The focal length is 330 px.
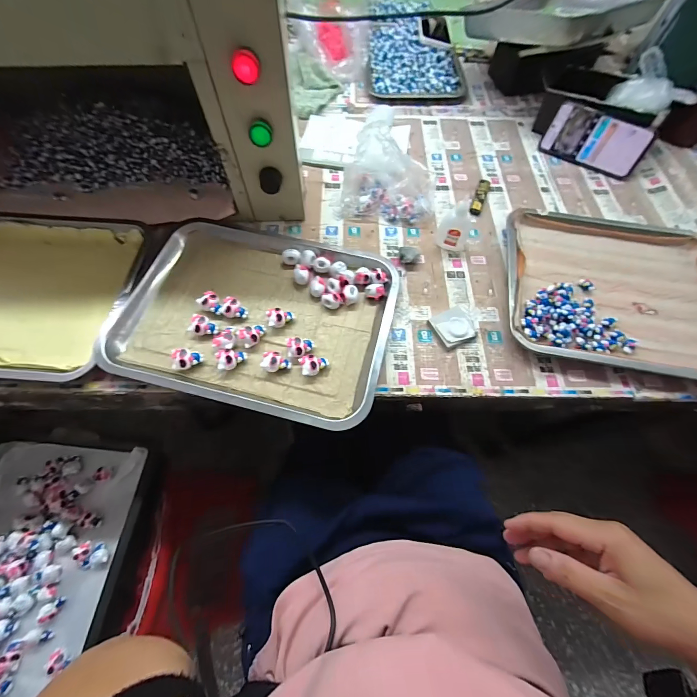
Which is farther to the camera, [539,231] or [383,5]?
[383,5]

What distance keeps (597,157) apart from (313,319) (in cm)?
57.3

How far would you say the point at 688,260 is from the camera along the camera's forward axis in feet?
1.58

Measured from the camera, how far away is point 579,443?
91.9 centimetres

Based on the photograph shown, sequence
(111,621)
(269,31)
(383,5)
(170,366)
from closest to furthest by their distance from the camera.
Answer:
(269,31), (170,366), (111,621), (383,5)

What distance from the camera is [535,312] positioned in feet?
1.45

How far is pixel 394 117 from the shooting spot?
64.9cm

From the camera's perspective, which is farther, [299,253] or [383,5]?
[383,5]

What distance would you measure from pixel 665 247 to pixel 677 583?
0.48m

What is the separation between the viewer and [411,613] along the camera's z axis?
0.30 metres

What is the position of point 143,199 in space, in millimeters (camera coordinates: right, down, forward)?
(-329, -238, 524)

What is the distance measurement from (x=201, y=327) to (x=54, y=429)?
0.35 meters

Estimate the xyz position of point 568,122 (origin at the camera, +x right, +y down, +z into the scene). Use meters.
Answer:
(0.381, -0.391, 0.566)

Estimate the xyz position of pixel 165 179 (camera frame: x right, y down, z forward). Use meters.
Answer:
(-0.305, -0.280, 0.543)

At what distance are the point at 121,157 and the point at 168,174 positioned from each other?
0.249 feet

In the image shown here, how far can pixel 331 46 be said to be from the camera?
0.76m

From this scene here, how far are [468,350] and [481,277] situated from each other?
0.410 ft

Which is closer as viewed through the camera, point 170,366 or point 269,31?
point 269,31

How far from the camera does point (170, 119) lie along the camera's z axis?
1.811 ft

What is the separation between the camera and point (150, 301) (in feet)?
1.46

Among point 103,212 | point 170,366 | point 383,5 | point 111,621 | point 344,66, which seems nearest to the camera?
point 170,366

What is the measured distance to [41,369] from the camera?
40.2 cm

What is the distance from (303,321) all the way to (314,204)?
0.750ft
